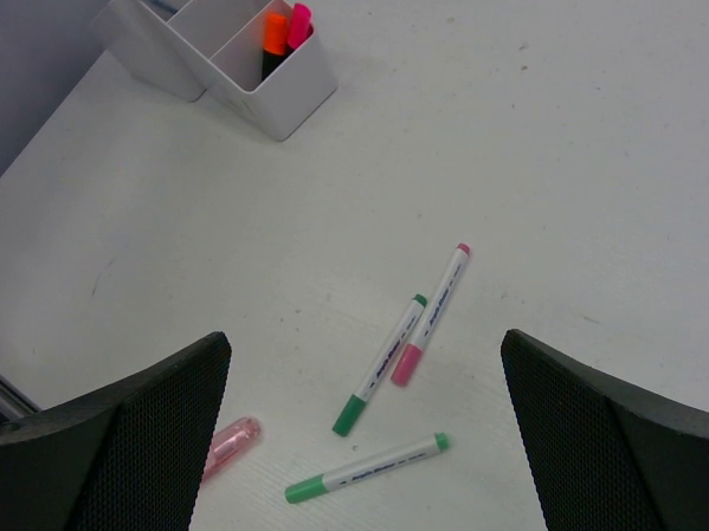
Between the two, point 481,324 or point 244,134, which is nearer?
point 481,324

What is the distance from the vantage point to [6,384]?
1.510ft

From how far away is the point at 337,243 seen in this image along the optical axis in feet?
1.36

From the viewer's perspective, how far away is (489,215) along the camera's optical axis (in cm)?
38.4

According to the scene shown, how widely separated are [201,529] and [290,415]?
0.10 meters

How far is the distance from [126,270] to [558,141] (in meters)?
0.43

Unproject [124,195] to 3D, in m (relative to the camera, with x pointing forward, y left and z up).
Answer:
(0.527, 0.256, 0.078)

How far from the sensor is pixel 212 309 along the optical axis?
425 mm

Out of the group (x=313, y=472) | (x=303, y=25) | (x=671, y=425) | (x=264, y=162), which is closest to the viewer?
(x=671, y=425)

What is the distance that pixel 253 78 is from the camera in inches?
18.64

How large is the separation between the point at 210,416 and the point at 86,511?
56 millimetres

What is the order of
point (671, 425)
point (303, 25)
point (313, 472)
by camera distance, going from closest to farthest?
1. point (671, 425)
2. point (313, 472)
3. point (303, 25)

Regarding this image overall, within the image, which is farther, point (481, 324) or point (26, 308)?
point (26, 308)

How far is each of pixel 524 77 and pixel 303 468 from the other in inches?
15.51

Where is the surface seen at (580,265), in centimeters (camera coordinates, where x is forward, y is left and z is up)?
(34.4, -17.0, 0.0)

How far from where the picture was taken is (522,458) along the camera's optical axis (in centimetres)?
30.1

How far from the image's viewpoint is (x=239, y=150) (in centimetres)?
50.3

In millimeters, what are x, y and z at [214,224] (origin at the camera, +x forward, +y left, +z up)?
(469, 139, 41)

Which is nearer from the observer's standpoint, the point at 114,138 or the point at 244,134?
the point at 244,134

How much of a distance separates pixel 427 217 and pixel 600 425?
0.33 meters

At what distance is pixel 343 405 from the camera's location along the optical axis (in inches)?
13.87

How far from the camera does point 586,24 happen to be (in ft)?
1.44

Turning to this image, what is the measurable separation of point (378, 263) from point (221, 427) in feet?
0.61
